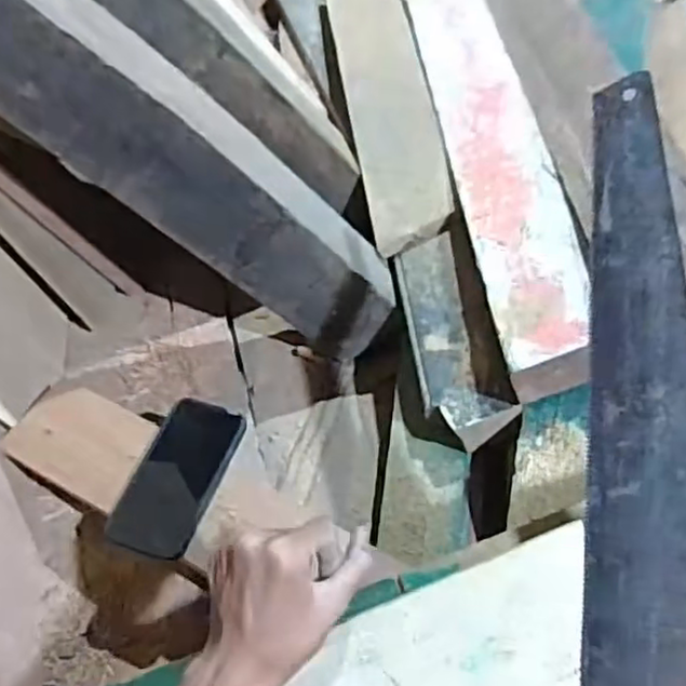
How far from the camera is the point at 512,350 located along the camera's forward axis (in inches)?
26.47

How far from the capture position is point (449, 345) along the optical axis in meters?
0.77

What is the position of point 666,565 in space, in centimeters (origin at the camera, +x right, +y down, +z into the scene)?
(20.6, 14.2, 42.4)

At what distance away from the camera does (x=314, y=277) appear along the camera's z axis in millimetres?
831

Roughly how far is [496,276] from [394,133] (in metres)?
0.31

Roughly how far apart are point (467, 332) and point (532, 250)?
0.10 metres

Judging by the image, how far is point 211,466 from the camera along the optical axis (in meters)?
0.70

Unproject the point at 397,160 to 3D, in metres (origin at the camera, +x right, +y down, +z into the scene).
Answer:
(0.072, -0.207, 0.951)

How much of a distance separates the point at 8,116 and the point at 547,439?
0.56 metres

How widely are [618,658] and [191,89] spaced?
631 mm

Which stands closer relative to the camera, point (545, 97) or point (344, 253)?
point (344, 253)

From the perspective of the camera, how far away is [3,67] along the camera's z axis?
0.68 metres

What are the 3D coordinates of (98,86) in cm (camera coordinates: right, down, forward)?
(-20.3, -20.4, 69.4)

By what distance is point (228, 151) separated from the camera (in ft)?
2.45

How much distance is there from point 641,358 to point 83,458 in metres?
0.55

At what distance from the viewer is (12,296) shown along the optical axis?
2.846 ft

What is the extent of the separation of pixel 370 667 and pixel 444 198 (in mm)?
577

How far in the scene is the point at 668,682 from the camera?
40.8cm

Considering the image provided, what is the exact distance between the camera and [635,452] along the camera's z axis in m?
0.45
